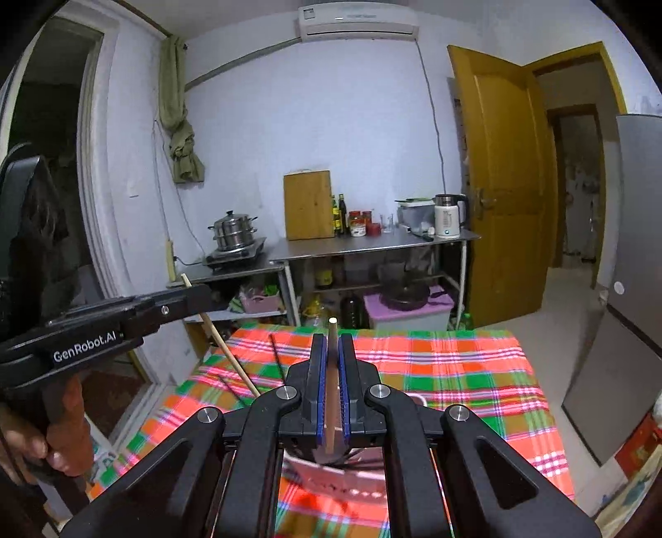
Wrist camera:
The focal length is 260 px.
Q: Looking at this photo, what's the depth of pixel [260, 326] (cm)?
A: 71.9 centimetres
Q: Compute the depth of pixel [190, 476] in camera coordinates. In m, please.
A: 0.041 metres
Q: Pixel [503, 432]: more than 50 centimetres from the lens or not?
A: nope
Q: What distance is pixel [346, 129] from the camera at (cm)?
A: 147.6 centimetres
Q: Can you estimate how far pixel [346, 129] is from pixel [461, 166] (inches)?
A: 33.9 inches
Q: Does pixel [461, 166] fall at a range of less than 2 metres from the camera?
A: yep
